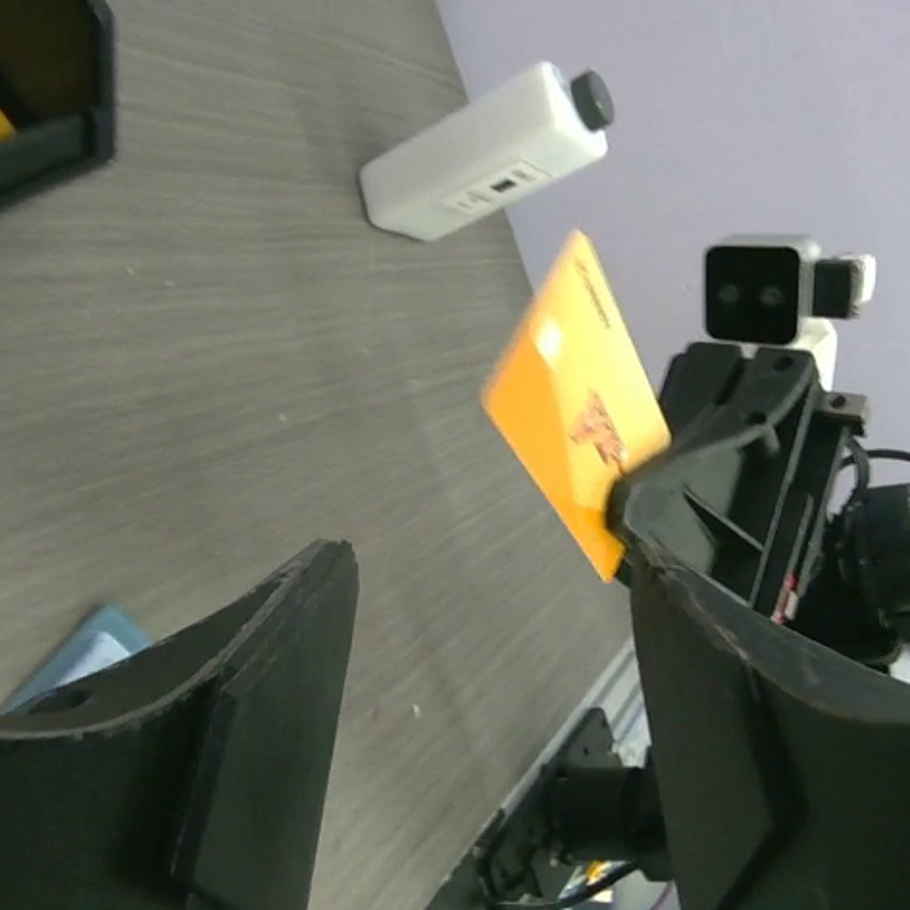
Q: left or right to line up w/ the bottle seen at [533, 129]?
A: Right.
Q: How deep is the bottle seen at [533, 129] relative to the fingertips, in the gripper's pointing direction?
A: 37.8 centimetres.
